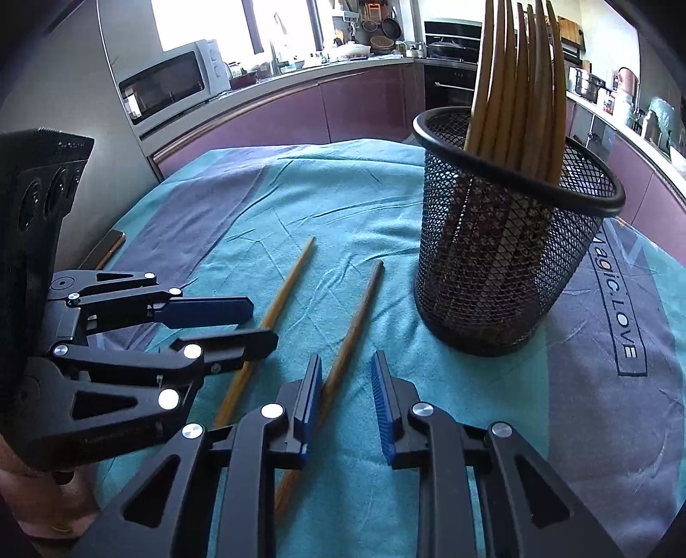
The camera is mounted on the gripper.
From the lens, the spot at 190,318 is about 124 mm away.
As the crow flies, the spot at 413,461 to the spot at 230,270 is 167 mm.
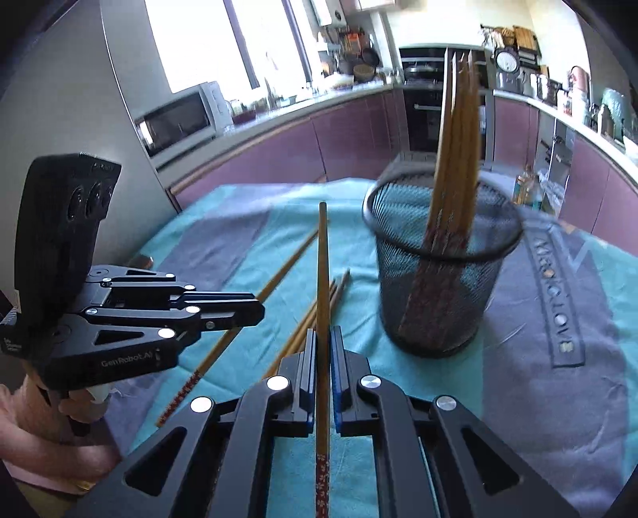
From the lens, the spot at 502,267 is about 177 mm away.
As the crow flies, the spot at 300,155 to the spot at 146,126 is 624 mm.
